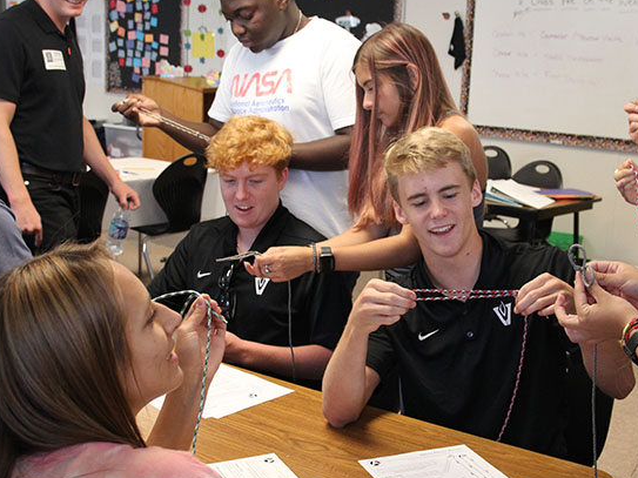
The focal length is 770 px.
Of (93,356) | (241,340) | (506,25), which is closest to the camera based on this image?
(93,356)

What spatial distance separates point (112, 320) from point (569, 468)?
98 cm

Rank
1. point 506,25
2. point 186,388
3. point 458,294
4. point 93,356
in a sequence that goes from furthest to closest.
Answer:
1. point 506,25
2. point 458,294
3. point 186,388
4. point 93,356

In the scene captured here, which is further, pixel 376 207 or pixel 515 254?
pixel 376 207

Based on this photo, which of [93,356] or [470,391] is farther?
[470,391]

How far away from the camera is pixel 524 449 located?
5.80 ft

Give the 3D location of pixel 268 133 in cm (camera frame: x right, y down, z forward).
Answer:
(-16, -35, 255)

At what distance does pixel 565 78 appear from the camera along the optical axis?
6.06m

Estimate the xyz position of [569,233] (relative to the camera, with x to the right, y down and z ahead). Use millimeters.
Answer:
(2065, -49, 6233)

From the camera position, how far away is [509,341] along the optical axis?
6.29 ft

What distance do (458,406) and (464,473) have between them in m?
0.42

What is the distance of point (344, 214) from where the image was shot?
116 inches

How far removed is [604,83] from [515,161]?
1015mm

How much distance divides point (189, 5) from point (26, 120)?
5.93m

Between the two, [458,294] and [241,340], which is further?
[241,340]

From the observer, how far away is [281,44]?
114 inches

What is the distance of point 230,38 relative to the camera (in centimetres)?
840

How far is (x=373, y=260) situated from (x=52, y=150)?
1.62 meters

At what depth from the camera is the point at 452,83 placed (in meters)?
6.78

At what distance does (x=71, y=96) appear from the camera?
328 cm

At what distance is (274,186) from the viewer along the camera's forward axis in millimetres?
2548

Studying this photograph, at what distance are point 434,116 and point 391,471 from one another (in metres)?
1.24

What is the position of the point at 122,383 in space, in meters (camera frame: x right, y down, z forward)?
(-0.28, 0.21, 1.13)
